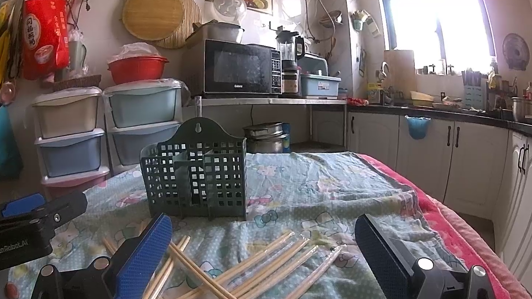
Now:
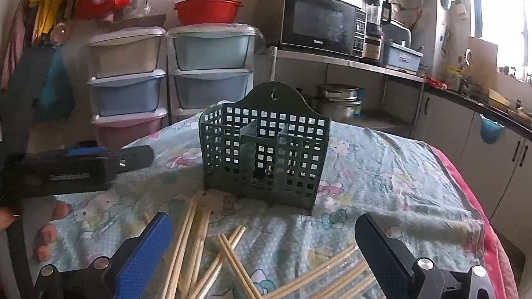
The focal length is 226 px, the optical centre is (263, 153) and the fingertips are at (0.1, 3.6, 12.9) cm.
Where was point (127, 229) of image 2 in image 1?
[89, 252]
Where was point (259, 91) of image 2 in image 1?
[185, 127]
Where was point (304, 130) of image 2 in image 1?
[226, 151]
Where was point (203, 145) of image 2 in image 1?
[145, 178]
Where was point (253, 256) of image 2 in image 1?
[199, 254]
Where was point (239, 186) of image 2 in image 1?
[181, 207]
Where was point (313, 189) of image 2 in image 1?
[242, 196]
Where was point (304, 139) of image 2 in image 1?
[225, 155]
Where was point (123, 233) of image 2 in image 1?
[86, 255]
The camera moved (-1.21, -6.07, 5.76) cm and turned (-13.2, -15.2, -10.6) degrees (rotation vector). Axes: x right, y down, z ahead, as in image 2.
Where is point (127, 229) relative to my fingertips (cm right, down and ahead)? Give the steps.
In image 1: (89, 252)
Lens distortion: too large to triangulate
Estimated depth ≈ 23.8 cm
Right of the camera ≈ -17.4 cm
Down from the camera ≈ 9.6 cm
Offset = (right, down, depth) - fingertips = (-17.4, 9.6, 23.8) - (0.1, 3.6, 12.9) = (-17.5, 6.0, 10.9) cm
Between the fingers? no
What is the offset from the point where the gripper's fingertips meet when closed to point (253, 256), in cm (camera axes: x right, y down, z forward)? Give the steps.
In image 1: (199, 254)
Lens distortion: large, but it has little effect on this depth
With the camera's turn undone = (199, 254) rotated by (13.2, 15.2, 10.6) degrees = (252, 187)
Shift in y = 187 - 256 = -69 px
Pixels from centre = 187 - 153 = 34 px
Depth = (focal length · move down - pixels from centre · move ahead) / shift = (226 · (-6.07) - 34 · 5.76) / (-69) = (-1371.82 - 195.84) / (-69) = -1567.66 / (-69) = 22.7 cm
Right of the camera ≈ -1.2 cm
Down from the camera ≈ 11.3 cm
Offset = (right, down, depth) - fingertips = (-1.2, 11.3, 22.7) - (0.1, 3.6, 12.9) = (-1.3, 7.7, 9.8) cm
Between the fingers? no
